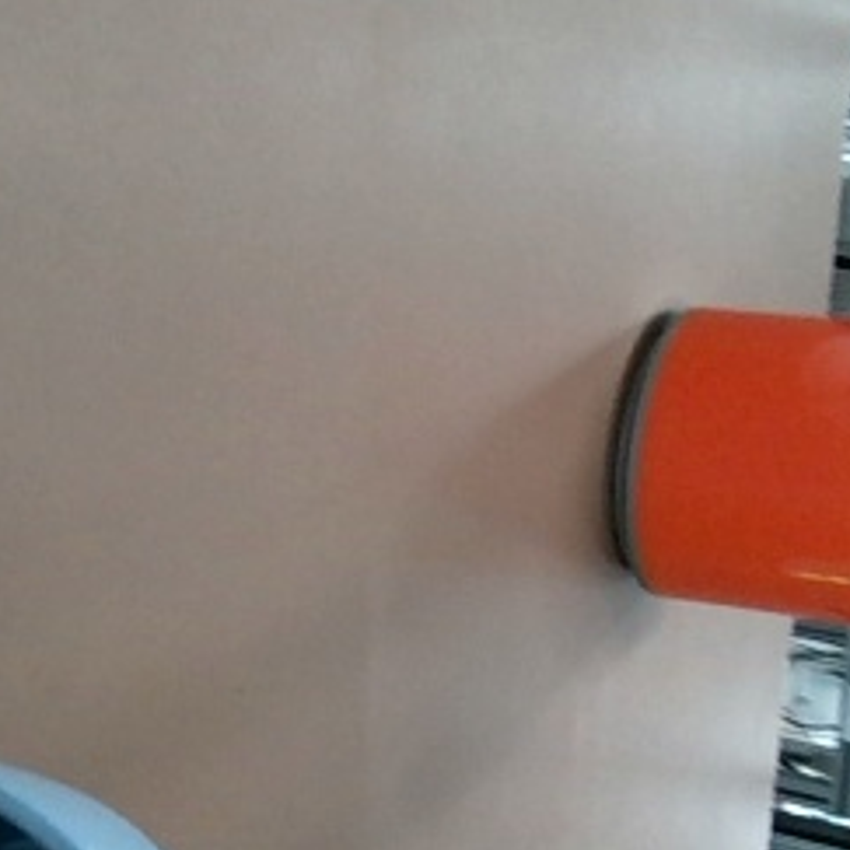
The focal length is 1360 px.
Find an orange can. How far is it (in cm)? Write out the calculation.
Pixel: (809, 463)
Endpoints: (812, 617), (836, 320)
Apparent span = √((836 − 812)² + (617 − 320)²) = 298 px
Actual span ≈ 16.6 cm
Depth = focal length × actual span ÷ apparent span = 1360 × 16.6 ÷ 298 = 75.8 cm
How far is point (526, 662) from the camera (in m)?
0.736
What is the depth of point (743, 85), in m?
0.894
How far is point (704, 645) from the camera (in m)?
1.029
